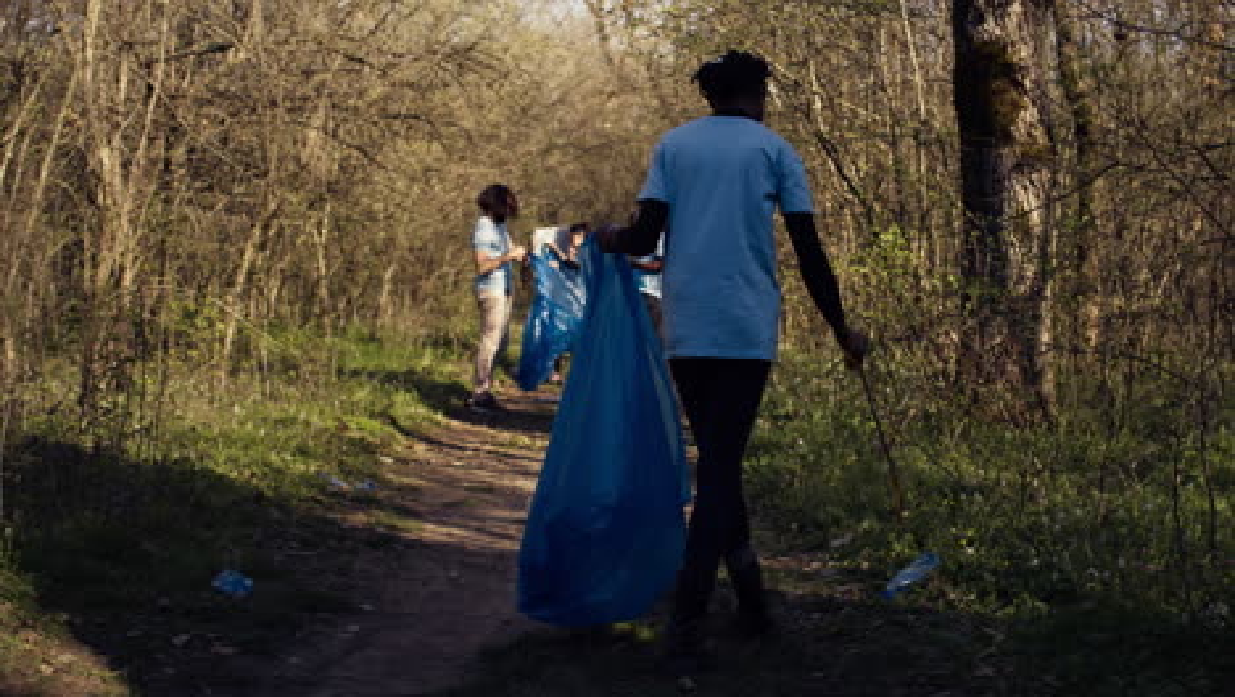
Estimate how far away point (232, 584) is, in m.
6.10
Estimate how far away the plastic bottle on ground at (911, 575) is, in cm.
574.6
